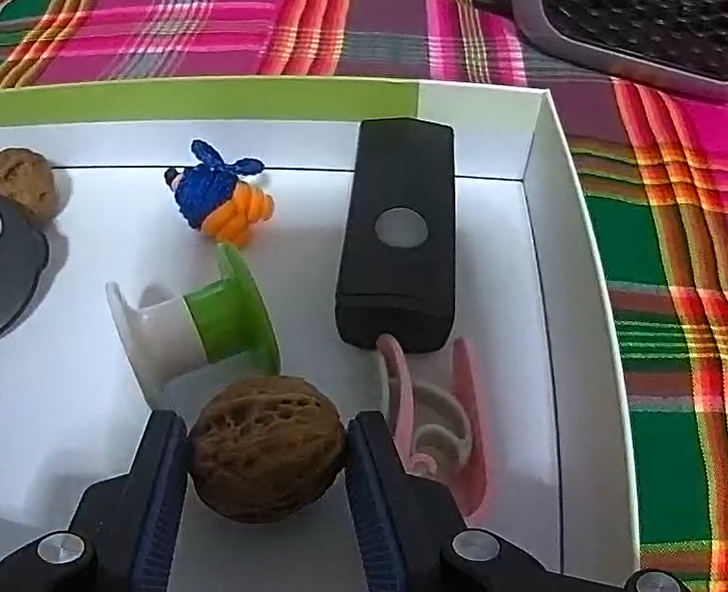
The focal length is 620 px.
From the viewpoint of this shot, is pixel <425, 135> under 0.2 m away?

Yes

What distance separates the brown walnut at <267, 450> from the camera? Not visible? Then just say "unknown".

About 0.105 m

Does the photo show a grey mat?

No

